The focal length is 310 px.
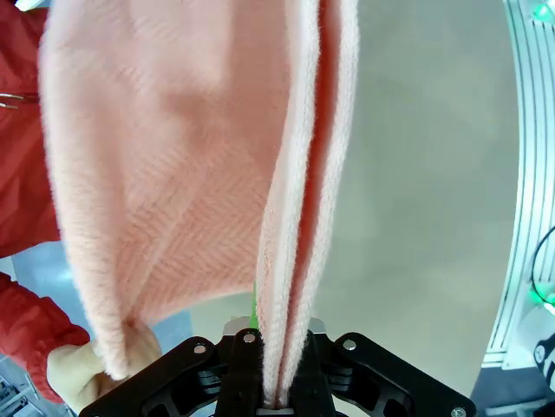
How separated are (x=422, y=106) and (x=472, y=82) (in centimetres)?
9.6

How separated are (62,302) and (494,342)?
9.132 ft

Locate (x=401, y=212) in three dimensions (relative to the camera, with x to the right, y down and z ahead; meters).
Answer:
(0.195, -0.002, 0.468)

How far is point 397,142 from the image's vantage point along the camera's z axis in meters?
0.449

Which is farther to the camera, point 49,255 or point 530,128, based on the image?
point 49,255

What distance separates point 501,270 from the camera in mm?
433

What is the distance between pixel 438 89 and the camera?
1.355ft

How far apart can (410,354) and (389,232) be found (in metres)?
0.243

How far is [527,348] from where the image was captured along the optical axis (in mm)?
552

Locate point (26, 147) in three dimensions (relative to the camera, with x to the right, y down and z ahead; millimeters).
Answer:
(-291, -77, 278)

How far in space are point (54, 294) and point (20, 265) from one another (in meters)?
0.597

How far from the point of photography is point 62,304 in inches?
83.15

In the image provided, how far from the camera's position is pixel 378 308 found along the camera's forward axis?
50.7cm

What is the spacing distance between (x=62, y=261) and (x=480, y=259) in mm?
2517

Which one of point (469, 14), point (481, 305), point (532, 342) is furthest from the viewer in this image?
point (532, 342)

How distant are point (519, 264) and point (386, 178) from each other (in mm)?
416

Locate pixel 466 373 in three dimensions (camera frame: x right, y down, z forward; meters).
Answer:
(0.373, 0.312, 0.481)

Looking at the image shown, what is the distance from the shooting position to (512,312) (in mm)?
568

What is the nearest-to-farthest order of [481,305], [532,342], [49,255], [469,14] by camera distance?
[469,14] → [481,305] → [532,342] → [49,255]

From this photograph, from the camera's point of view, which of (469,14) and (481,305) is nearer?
(469,14)

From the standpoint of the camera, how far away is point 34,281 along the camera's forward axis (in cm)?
220.7

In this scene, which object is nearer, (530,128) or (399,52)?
(399,52)

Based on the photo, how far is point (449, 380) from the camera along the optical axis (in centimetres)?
49.5
